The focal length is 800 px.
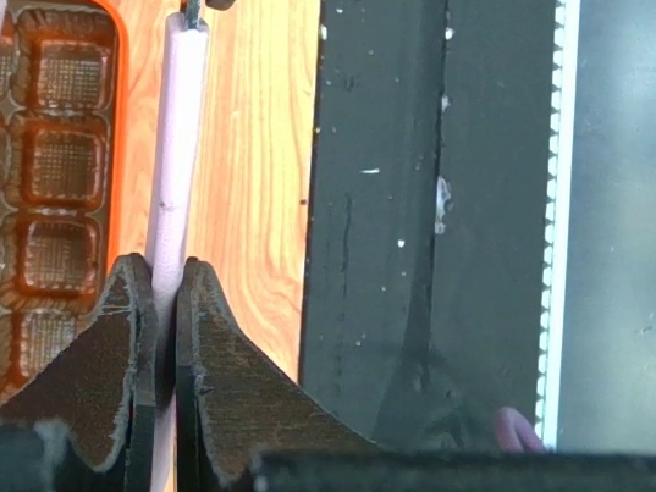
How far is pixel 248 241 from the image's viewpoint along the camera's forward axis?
1.272 feet

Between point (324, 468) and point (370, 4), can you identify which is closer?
point (324, 468)

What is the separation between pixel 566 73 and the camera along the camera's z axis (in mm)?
416

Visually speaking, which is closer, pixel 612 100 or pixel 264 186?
pixel 264 186

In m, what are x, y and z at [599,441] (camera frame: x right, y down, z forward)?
(0.129, 0.095, 0.430)

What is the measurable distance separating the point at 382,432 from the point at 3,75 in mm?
251

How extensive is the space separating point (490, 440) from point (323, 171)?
0.506 ft

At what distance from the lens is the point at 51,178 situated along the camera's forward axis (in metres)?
0.357

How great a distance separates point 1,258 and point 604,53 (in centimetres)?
31.2

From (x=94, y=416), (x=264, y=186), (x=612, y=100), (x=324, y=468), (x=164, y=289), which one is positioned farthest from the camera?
(x=612, y=100)

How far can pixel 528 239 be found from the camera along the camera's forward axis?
16.34 inches

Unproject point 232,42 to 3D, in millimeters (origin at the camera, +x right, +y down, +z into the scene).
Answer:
(-47, -100, 381)

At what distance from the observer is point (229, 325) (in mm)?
108

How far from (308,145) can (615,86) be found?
0.512 ft

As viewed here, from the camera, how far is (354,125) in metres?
0.396

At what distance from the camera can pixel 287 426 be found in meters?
0.078

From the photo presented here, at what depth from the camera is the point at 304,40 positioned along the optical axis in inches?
15.31

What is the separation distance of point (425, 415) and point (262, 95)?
0.175m

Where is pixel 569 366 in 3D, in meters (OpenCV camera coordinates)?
(0.115, 0.058, 0.424)

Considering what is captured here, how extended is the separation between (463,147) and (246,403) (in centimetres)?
33.6

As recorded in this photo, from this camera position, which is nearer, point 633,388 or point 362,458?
point 362,458

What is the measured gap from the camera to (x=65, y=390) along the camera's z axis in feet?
0.270

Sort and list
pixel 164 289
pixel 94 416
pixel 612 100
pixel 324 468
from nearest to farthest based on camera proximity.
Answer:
1. pixel 324 468
2. pixel 94 416
3. pixel 164 289
4. pixel 612 100
